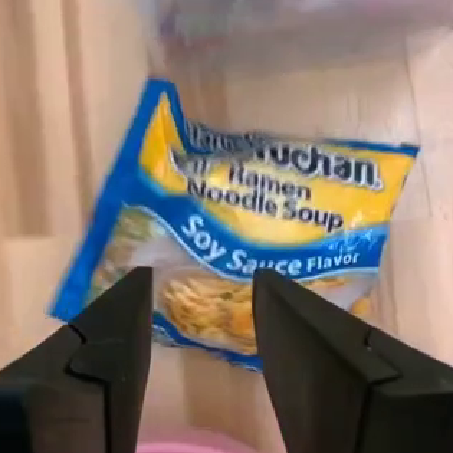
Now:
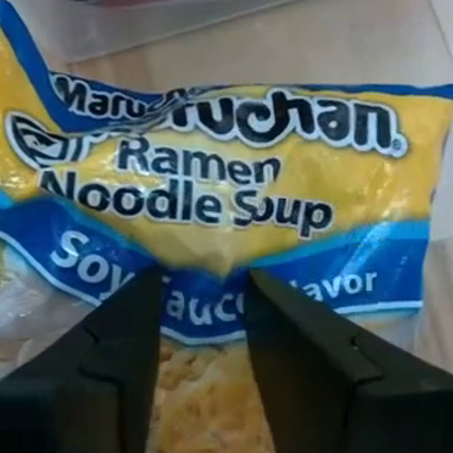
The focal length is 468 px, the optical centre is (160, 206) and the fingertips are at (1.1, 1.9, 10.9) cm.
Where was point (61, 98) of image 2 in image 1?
[187, 135]
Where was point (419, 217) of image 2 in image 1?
[383, 223]
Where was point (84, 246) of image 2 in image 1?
[199, 225]
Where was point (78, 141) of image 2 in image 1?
[203, 163]
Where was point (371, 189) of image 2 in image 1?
[360, 207]
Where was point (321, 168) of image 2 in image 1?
[333, 194]
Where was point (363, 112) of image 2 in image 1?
[359, 165]
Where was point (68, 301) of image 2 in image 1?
[187, 256]
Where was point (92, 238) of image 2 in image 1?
[206, 220]
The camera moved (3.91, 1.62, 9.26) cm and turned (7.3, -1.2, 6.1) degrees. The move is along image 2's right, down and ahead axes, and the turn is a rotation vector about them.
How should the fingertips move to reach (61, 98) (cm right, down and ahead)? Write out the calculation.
Same point in image 1: (187, 135)
Lens distortion: small
Corrected for the turn = (187, 135) rotated by (-7.3, 1.2, -6.1) degrees = (192, 192)
Shift in x = 192 - 61 = 131 px
Pixels from centre = 192 - 160 = 32 px
Depth = (focal length · move right - pixels from centre · move ahead) / shift = (468 · 3.91 - 32 · 9.26) / 131 = (1829.88 - 296.32) / 131 = 1533.56 / 131 = 11.7 cm
Right of the camera = (x - centre x) · depth / focal length = (61 - 160) · 11.7 / 468 = -2.5 cm
Down from the camera = (y - centre y) · depth / focal length = (98 - 206) · 11.7 / 468 = -2.7 cm
Offset = (right, down, depth) - fingertips = (-2.5, -2.7, 11.7) - (1.1, 1.9, 10.9) = (-3.6, -4.6, 0.8) cm
Would closing now pinch that exact spot? no
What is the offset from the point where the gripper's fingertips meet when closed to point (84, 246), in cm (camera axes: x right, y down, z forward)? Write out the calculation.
Same point in image 1: (199, 225)
Lens distortion: small
Corrected for the turn = (199, 225) rotated by (-7.3, 1.2, -6.1) degrees = (214, 280)
Shift in x = 214 - 84 = 130 px
Pixels from centre = 214 - 160 = 54 px
Depth = (focal length · move right - pixels from centre · move ahead) / shift = (468 · 3.91 - 54 · 9.26) / 130 = (1829.88 - 500.04) / 130 = 1329.84 / 130 = 10.2 cm
Right of the camera = (x - centre x) · depth / focal length = (84 - 160) · 10.2 / 468 = -1.7 cm
Down from the camera = (y - centre y) · depth / focal length = (246 - 206) · 10.2 / 468 = 0.9 cm
Offset = (right, down, depth) - fingertips = (-1.7, 0.9, 10.2) - (1.1, 1.9, 10.9) = (-2.8, -1.0, -0.7) cm
Would closing now pinch that exact spot? maybe
